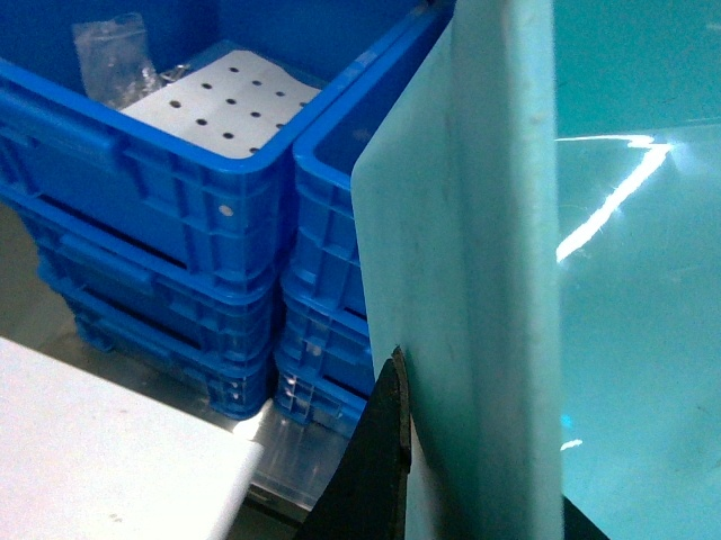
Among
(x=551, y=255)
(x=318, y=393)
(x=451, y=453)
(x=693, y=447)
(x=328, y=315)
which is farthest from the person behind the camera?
(x=318, y=393)

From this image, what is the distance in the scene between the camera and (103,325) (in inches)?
24.03

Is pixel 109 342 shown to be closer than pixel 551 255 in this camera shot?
No

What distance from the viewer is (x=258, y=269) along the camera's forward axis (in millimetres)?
403

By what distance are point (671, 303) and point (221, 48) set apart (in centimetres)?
69.0

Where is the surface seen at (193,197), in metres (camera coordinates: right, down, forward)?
(-0.131, -0.062, 0.334)

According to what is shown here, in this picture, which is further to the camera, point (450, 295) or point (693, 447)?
point (693, 447)

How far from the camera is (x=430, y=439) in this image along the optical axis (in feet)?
0.27

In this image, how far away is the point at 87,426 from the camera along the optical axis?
1.141 feet

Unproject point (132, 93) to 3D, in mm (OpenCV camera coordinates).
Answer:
(-282, -222, 534)

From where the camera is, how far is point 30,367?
36.0 cm

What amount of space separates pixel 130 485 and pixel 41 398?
4.00 inches

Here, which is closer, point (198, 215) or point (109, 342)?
point (198, 215)

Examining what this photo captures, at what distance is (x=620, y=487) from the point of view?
0.510ft

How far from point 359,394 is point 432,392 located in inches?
19.47

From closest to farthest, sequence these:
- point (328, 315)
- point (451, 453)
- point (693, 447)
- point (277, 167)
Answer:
1. point (451, 453)
2. point (693, 447)
3. point (277, 167)
4. point (328, 315)

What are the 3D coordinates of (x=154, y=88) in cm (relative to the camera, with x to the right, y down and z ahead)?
(-26.1, -23.3, 54.6)

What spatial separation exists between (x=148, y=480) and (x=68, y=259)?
0.29 metres

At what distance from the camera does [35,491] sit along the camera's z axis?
0.32 metres

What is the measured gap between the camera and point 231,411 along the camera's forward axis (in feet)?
2.29

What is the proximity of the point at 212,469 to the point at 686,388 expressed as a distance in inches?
12.31

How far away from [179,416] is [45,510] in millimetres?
100

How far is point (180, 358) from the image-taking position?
0.59 m
